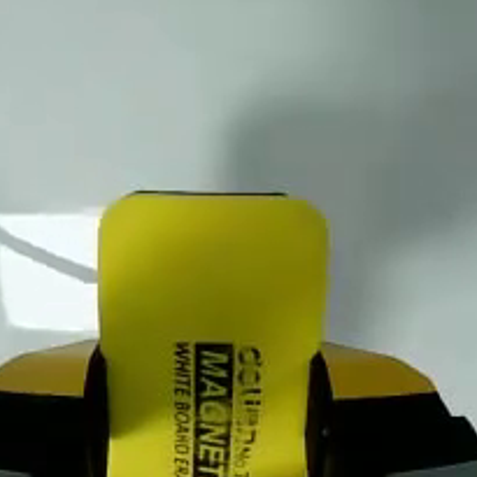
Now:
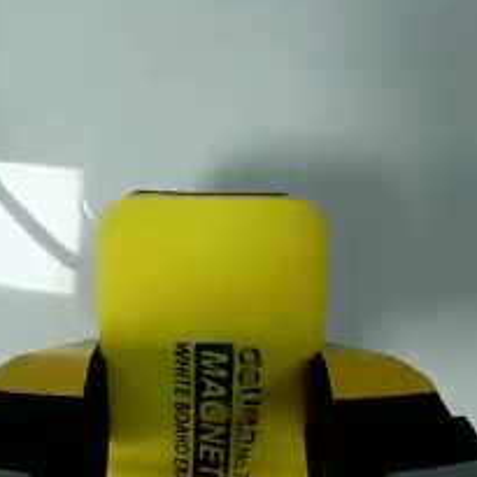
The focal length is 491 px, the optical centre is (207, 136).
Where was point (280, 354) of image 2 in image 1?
moved
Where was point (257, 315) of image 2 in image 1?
moved
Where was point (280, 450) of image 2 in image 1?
moved
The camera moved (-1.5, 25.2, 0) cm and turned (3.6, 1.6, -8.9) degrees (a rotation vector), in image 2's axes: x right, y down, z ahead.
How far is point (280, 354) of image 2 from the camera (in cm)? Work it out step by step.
Same point in image 1: it moved, so can't triangulate
Estimated depth ≈ 9.0 cm
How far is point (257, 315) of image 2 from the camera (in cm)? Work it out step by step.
Same point in image 1: it moved, so can't triangulate
Estimated depth ≈ 9.1 cm
